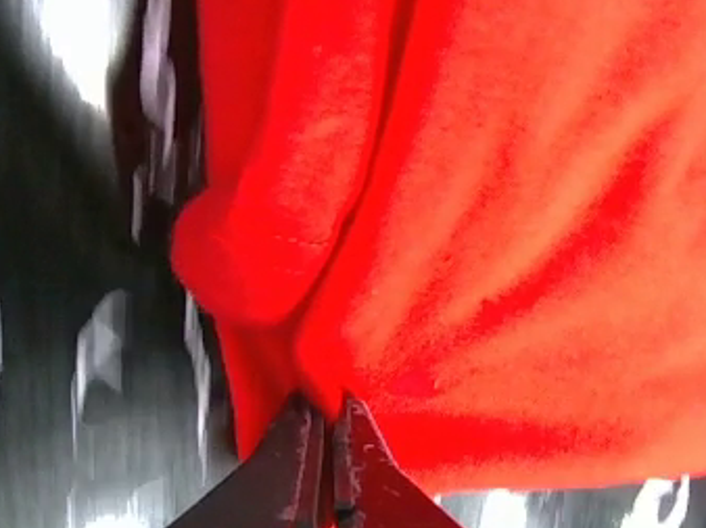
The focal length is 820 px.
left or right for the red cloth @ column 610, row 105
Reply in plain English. Relative to the end effector, the red cloth @ column 610, row 105 falls on the right.
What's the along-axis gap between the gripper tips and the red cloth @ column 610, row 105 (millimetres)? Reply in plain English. Moving straight along its axis, the tool tip reaches the level of the red cloth @ column 610, row 105 after 37 millimetres.
